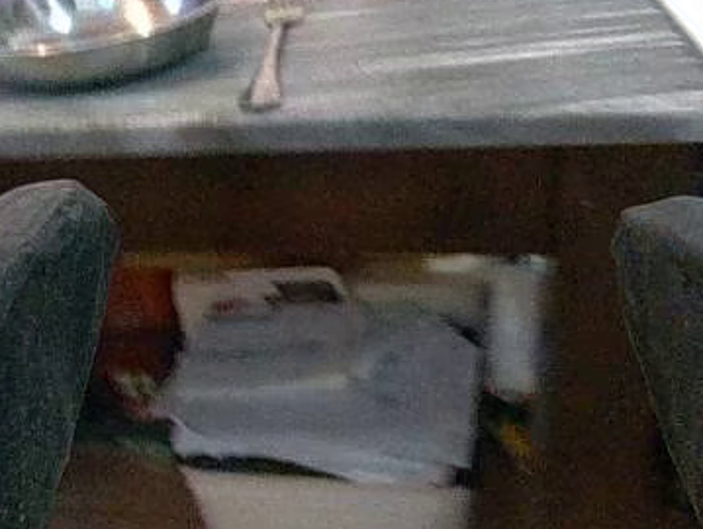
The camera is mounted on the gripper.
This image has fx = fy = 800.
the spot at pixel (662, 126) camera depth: 31.7 cm
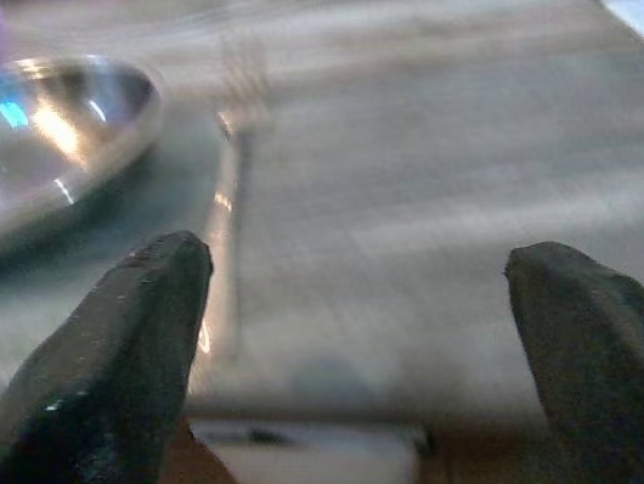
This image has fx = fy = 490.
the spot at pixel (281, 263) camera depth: 18.6 cm
